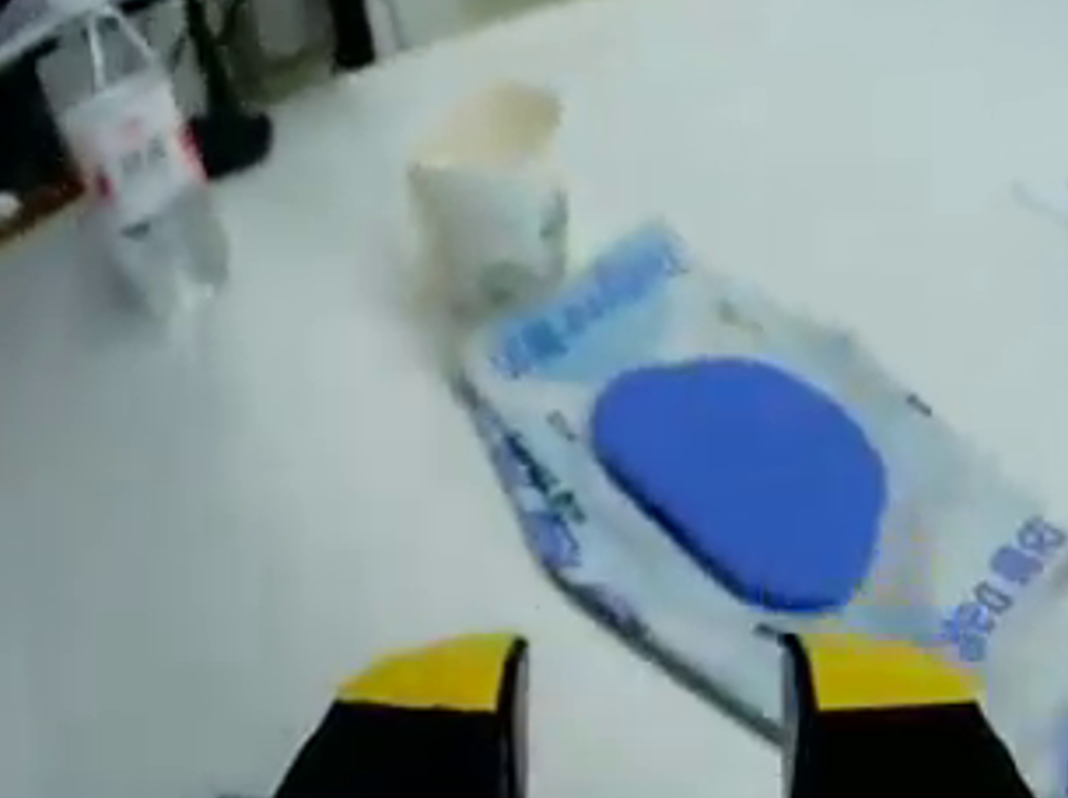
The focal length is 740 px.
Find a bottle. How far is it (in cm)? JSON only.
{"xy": [131, 148], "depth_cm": 26.3}
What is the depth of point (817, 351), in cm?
26.3
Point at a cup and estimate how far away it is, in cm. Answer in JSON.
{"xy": [481, 176], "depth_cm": 24.8}
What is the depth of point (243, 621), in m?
0.200
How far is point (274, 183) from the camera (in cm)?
41.8
